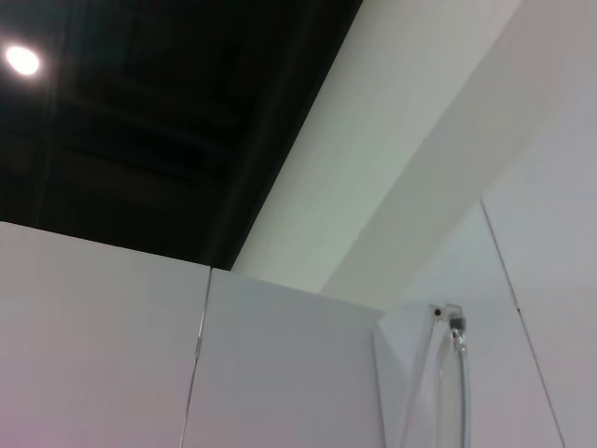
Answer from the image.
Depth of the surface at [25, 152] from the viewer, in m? 3.142
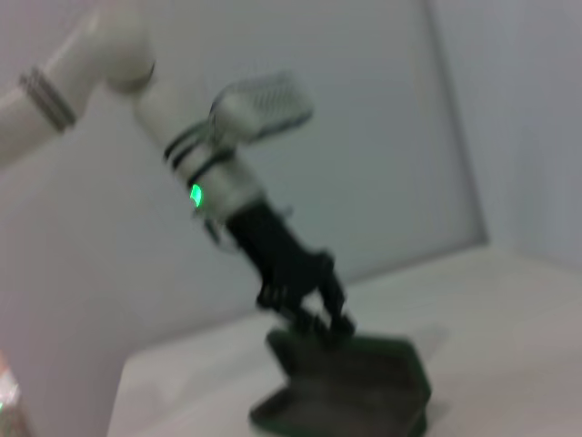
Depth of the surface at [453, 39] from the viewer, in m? 0.827
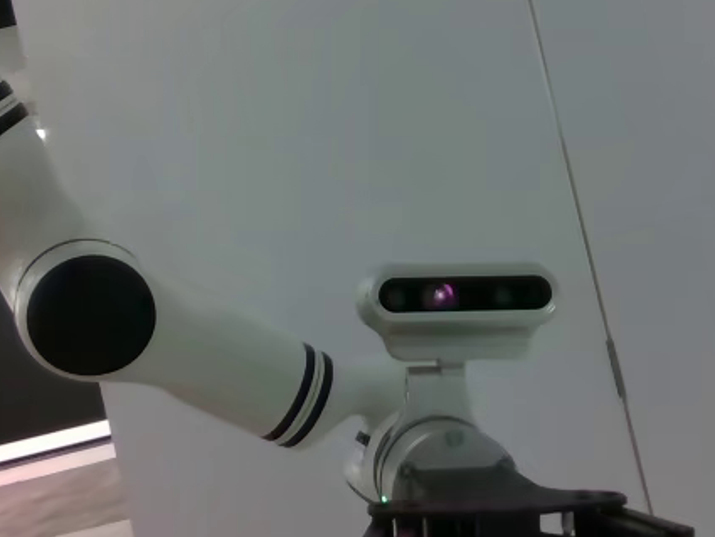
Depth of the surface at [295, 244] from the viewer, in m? 0.792
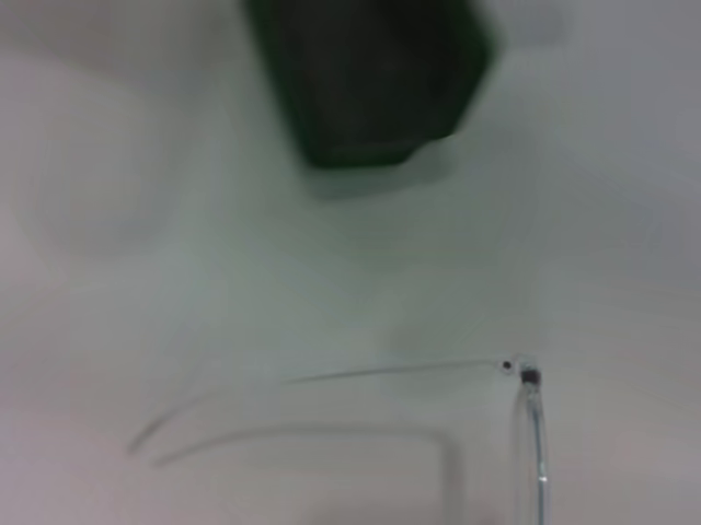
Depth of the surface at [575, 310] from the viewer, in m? 0.393
